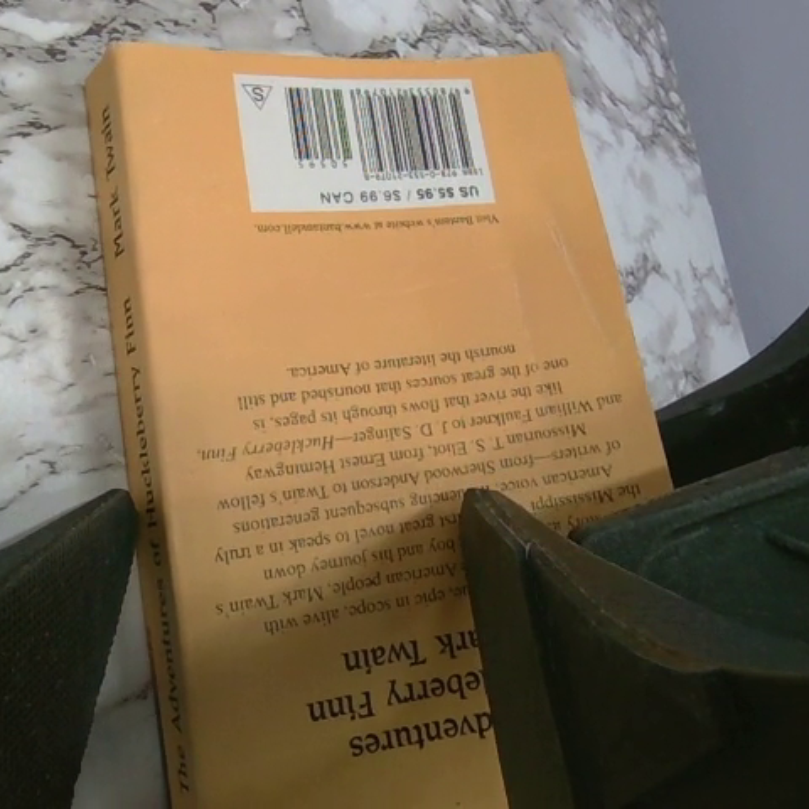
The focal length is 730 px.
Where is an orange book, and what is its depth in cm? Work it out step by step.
Location: (369, 327)
Opposite edges: (127, 447), (644, 388)
Apparent size = sqrt((644 - 127)^2 + (447 - 388)^2) = 520 px
Physical size: about 11.4 cm
Depth = focal length * physical size / apparent size = 730 * 11.4 / 520 = 16.0 cm
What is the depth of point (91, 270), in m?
0.157
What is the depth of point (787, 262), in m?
0.544
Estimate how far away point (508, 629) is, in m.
0.114
